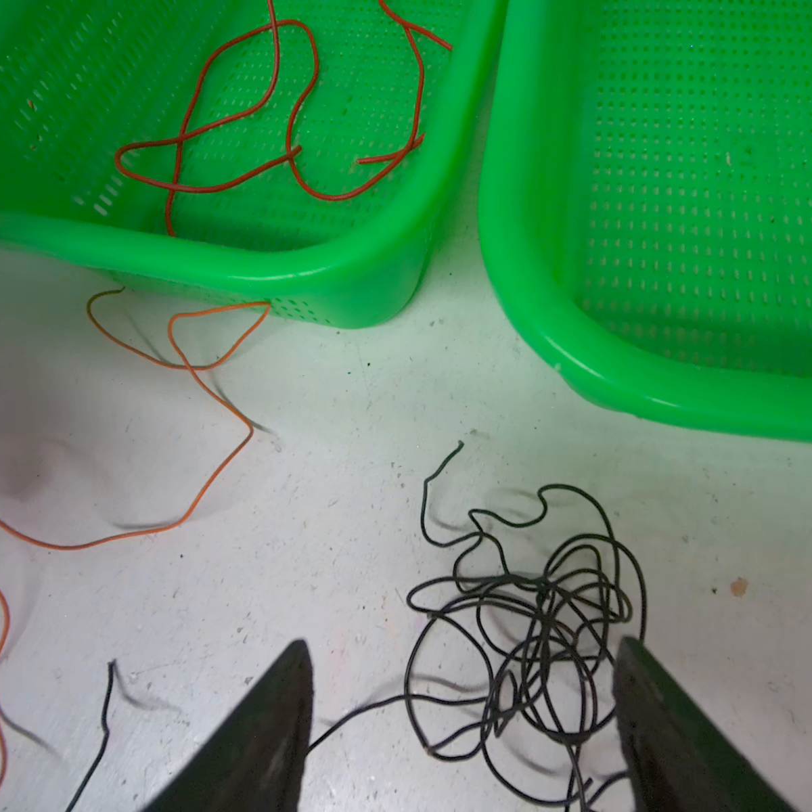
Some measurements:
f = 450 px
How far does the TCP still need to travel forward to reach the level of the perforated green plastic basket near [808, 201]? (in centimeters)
Roughly 20.1 centimeters
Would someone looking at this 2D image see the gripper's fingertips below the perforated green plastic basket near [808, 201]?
Yes
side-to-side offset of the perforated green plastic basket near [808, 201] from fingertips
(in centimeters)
Right: 19.3 centimeters
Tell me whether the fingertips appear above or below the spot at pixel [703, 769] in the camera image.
Above
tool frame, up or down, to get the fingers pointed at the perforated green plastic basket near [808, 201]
Up
